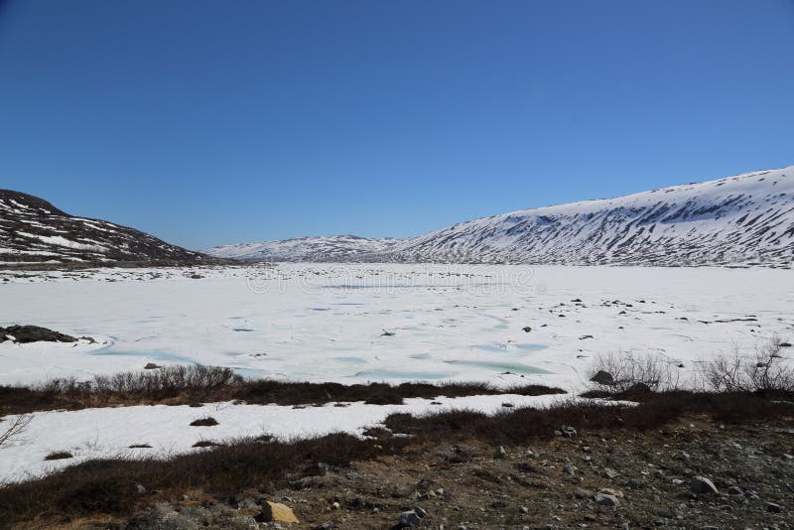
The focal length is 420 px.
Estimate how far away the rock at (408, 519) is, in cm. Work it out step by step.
Endpoints: (398, 519), (423, 518)
Actual size ≈ 33.2 cm
Size in pixels = √((423 − 398)² + (519 − 518)²) = 25 px
Depth = focal length × actual size / size in pixels = 420 × 33.2 / 25 = 557.8 cm
